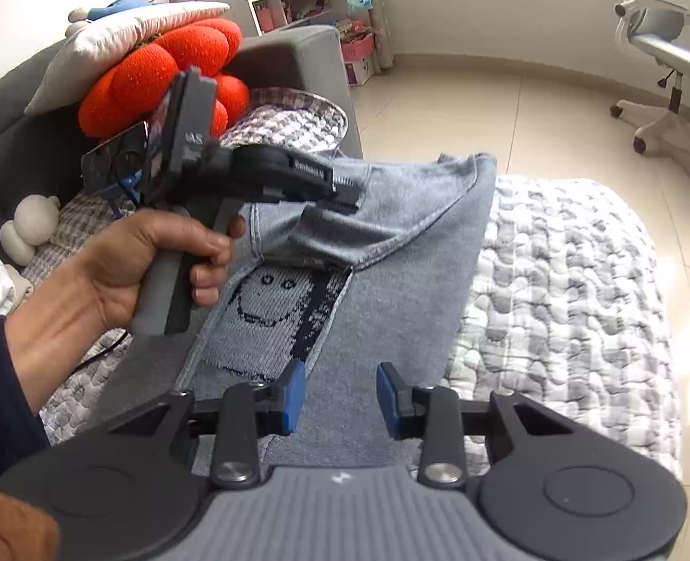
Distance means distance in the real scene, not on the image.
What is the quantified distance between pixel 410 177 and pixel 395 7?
6.415 ft

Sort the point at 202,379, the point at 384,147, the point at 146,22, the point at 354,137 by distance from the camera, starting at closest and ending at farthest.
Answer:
1. the point at 202,379
2. the point at 146,22
3. the point at 354,137
4. the point at 384,147

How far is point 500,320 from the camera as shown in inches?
9.77

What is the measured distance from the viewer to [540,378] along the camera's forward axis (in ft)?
0.69

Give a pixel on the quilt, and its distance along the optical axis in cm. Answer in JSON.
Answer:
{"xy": [567, 300], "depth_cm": 24.6}

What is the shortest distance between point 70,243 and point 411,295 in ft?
2.00

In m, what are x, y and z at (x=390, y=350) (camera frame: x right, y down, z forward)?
(0.031, 0.048, 0.241)

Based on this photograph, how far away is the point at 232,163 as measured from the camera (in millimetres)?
219

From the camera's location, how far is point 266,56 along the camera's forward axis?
2.048 ft

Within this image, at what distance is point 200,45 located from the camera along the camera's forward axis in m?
0.49

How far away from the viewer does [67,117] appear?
0.60 m

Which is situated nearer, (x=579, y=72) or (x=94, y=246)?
(x=94, y=246)

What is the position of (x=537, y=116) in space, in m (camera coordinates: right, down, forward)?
(0.846, -0.719, 1.282)

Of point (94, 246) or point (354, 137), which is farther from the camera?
point (354, 137)

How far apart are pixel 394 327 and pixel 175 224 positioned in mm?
165

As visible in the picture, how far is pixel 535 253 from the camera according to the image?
0.922 ft

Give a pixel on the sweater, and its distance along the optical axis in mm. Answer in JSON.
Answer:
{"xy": [408, 276], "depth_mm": 279}

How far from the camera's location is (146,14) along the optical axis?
18.02 inches

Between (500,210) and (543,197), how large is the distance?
0.06m
